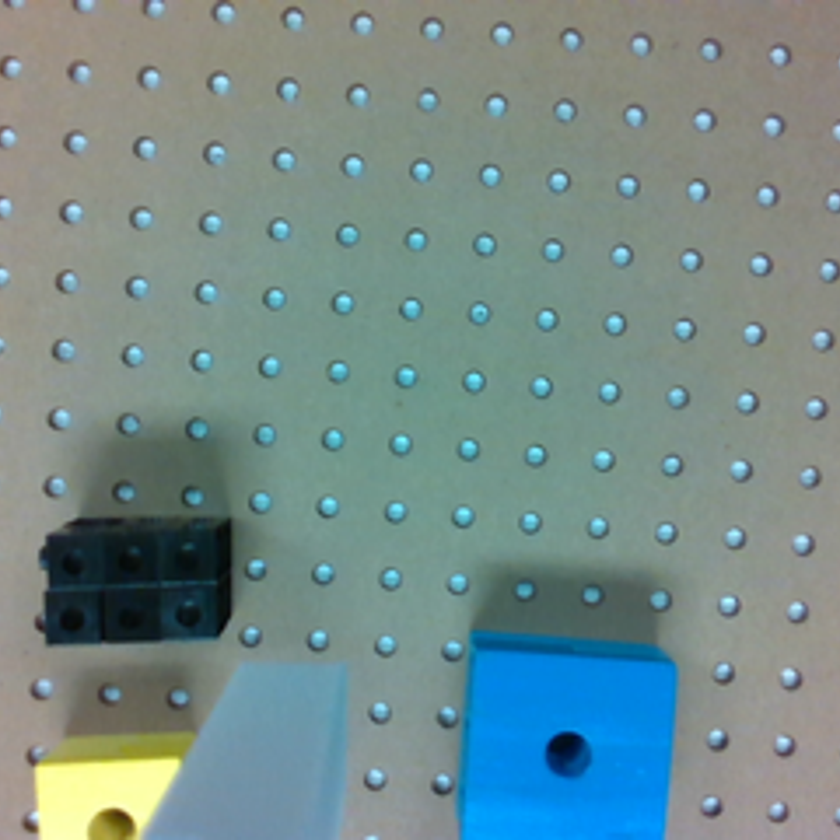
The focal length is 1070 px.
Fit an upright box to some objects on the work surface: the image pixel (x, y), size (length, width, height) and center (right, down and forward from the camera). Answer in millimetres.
1. black block: [190, 551], [20, 20, 38], [-78, 45, 381] mm
2. black block: [187, 610], [20, 16, 39], [-78, 64, 382] mm

